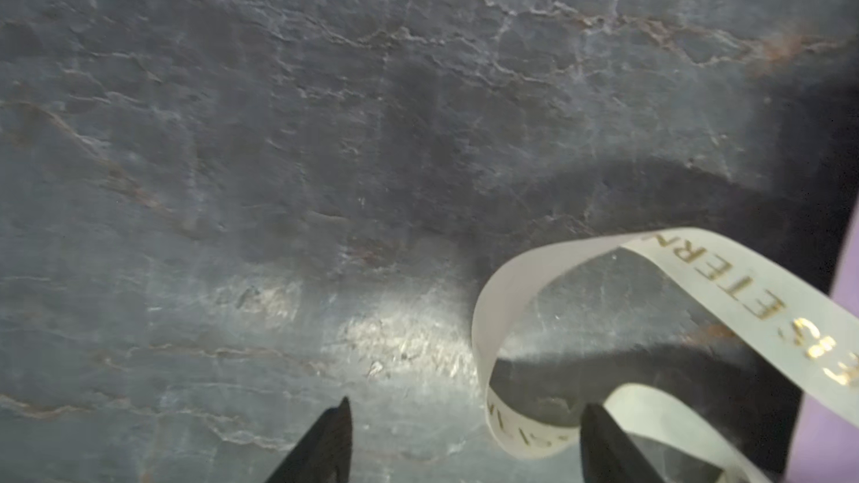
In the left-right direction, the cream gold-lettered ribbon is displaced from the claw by 0.12 m right.
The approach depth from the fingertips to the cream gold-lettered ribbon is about 0.02 m.
